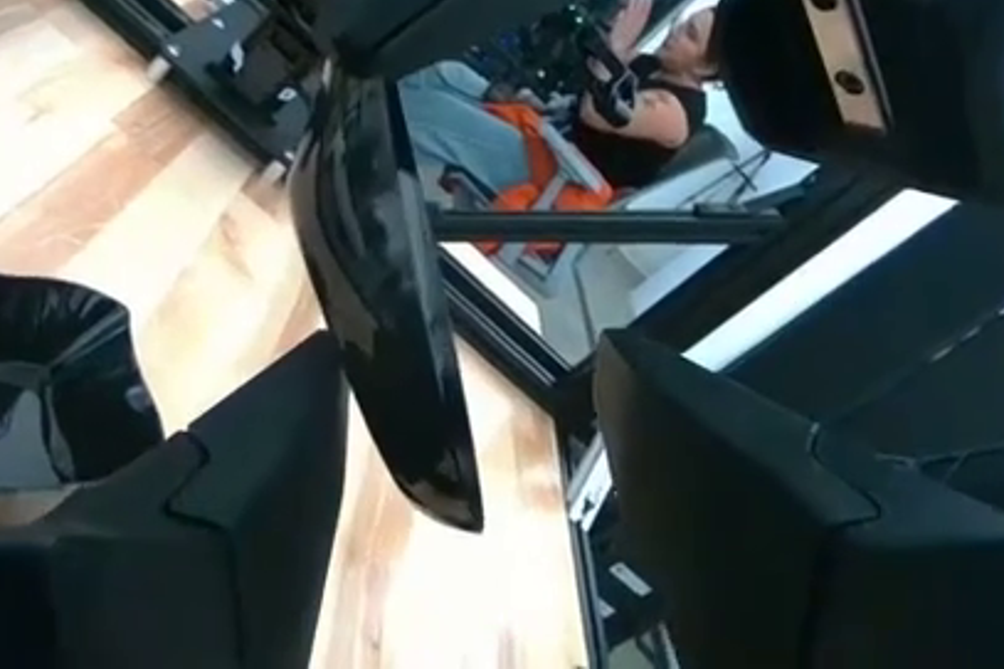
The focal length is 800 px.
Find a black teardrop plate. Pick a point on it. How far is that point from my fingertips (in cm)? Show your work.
Where the fingertips would meet: at (479, 372), depth ≈ 11.0 cm
Black teardrop plate: at (363, 228), depth ≈ 9.9 cm
Ahead = object depth - fingertip depth = 9.9 - 11.0 = -1.1 cm
Right of the fingertips ≈ -1.5 cm
Down from the fingertips ≈ -2.0 cm
Straight-line distance = √(ahead² + right² + down²) = √((-1.1)² + (-1.5)² + (-2.0)²) = 2.7 cm
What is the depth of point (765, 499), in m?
0.065
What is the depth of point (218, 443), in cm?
7.3
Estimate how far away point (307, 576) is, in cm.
8.2
